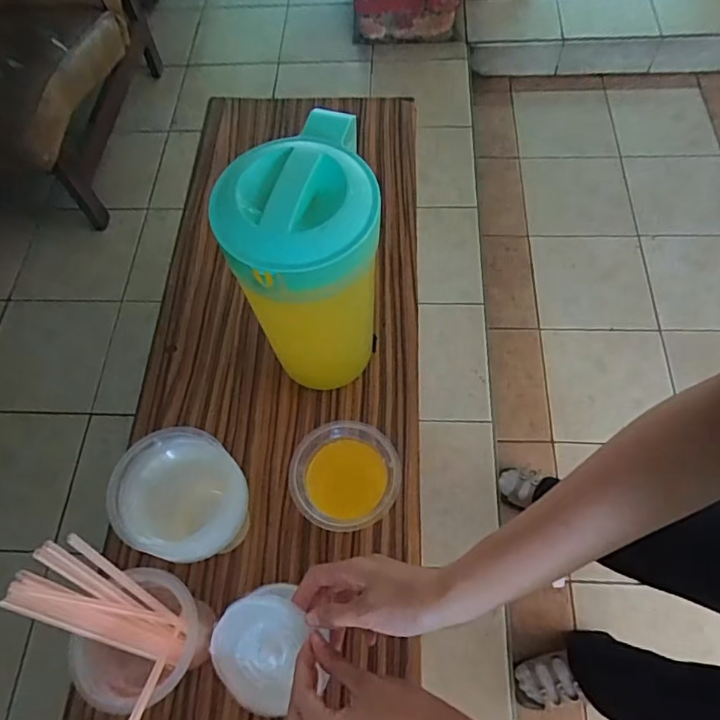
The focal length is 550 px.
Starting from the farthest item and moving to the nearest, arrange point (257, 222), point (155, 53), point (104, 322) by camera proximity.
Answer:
point (155, 53)
point (104, 322)
point (257, 222)

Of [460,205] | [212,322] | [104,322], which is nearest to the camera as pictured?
[212,322]

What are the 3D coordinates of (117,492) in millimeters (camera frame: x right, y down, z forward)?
(-172, 94, 389)

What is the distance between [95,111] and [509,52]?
1214 millimetres

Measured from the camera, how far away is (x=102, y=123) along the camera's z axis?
144.4 centimetres

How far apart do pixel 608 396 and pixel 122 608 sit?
3.845ft

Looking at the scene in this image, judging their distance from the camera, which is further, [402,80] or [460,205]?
[402,80]

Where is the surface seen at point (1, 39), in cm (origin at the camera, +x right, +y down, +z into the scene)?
(-72.3, -64.8, 110.4)

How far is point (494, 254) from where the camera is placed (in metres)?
1.448

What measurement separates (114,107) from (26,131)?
46.0 cm

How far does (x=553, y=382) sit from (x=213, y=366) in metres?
0.959

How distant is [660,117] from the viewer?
5.270 ft

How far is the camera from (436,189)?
1.429m

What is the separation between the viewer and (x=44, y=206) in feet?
4.322

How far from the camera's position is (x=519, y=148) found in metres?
1.620

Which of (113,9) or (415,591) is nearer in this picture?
(415,591)

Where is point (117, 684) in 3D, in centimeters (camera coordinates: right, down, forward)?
(-17.4, 23.3, 39.3)

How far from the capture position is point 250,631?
42.3 centimetres

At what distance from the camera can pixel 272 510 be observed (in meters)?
0.546

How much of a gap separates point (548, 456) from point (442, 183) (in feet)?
2.462

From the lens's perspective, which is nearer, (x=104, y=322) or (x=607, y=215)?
(x=104, y=322)

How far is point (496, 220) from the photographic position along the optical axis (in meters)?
1.474

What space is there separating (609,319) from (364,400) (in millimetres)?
1010
